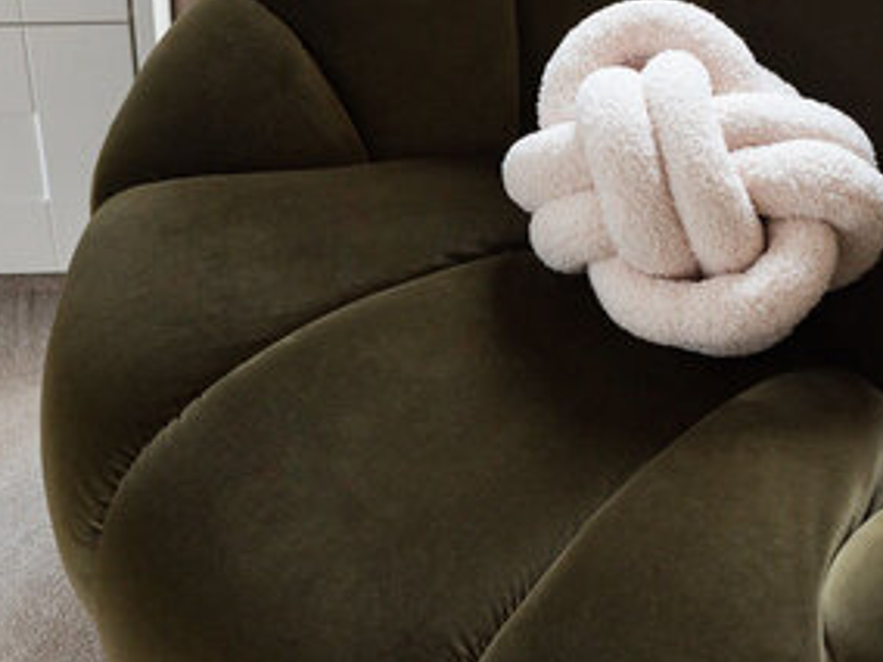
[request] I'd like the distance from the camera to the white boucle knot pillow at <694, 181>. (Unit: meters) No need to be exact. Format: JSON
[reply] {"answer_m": 1.8}
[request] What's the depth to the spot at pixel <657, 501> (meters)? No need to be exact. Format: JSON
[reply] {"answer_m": 1.7}
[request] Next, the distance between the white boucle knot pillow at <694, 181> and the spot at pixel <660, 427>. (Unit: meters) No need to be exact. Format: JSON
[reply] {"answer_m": 0.2}
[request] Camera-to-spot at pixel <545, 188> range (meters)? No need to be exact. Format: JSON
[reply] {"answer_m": 1.9}
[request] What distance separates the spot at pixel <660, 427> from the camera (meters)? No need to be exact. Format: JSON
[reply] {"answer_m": 1.8}
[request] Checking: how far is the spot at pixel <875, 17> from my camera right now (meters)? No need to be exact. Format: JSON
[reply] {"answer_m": 1.9}
